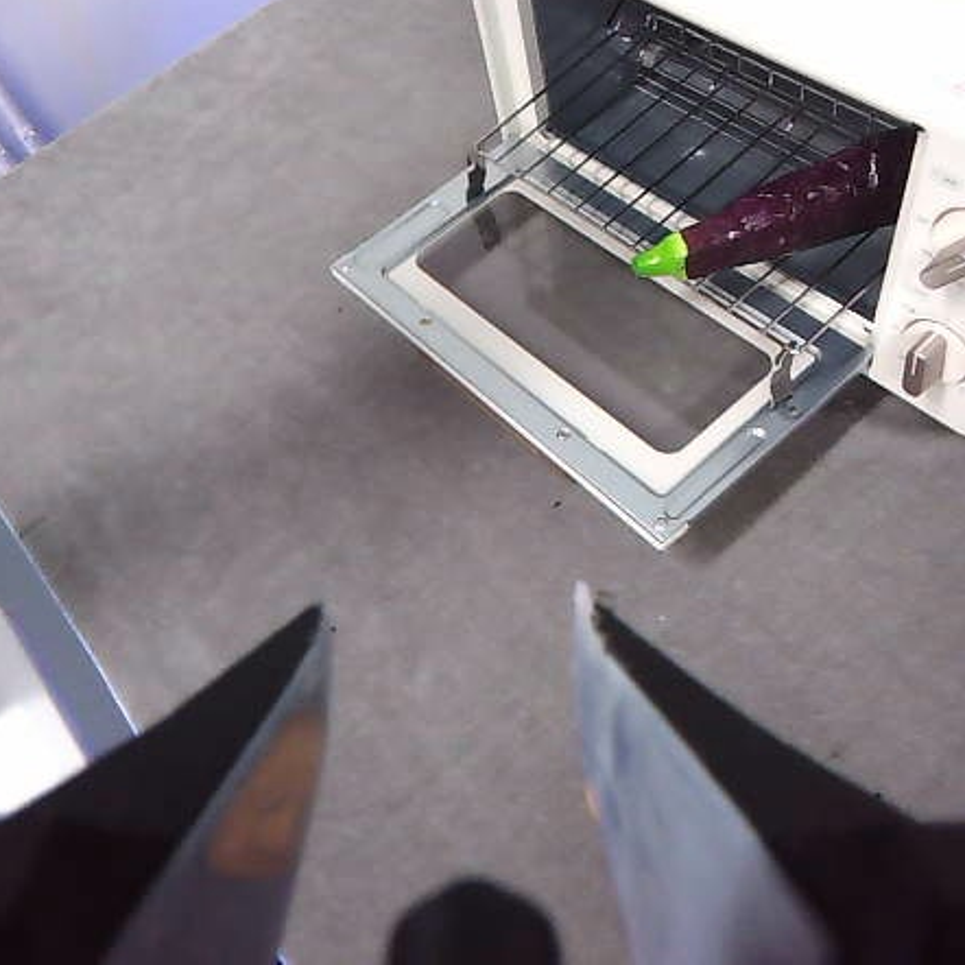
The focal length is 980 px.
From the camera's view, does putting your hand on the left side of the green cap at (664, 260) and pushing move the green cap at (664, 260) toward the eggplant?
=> Yes
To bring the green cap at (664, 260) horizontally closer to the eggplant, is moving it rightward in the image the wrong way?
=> No
